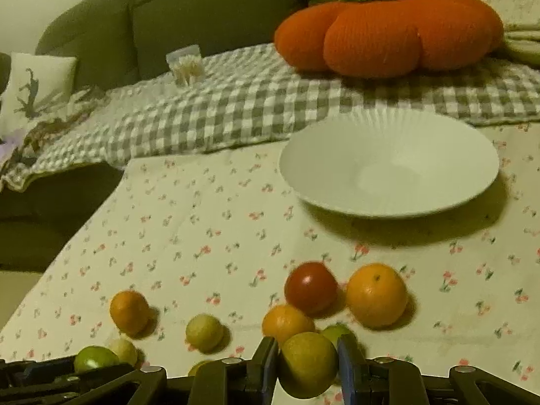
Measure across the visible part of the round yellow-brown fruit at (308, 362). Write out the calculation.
True span ≈ 2.5 cm
Edge pixels: (306, 398), (310, 331)
Apparent span = √((310 - 306)² + (398 - 331)²) = 67 px
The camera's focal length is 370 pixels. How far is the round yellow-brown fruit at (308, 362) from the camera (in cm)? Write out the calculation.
Distance from the camera = focal length × true span / apparent span = 370 × 2.5 / 67 = 13.8 cm
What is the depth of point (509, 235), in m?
0.278
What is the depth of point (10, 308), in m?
0.877
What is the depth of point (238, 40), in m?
0.890
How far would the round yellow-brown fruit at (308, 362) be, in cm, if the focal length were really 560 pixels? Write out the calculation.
Distance from the camera = focal length × true span / apparent span = 560 × 2.5 / 67 = 20.9 cm
